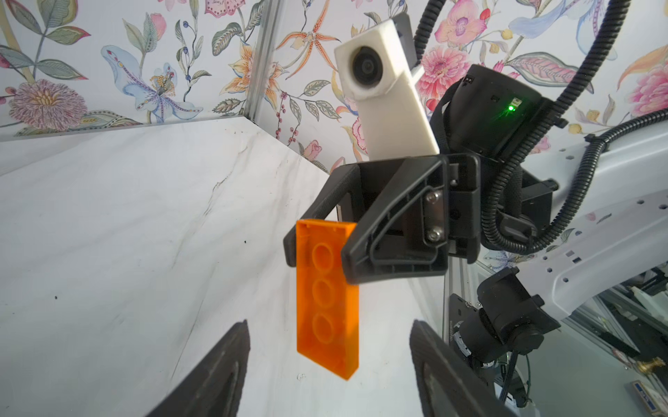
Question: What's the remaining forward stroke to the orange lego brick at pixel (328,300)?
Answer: 0.010 m.

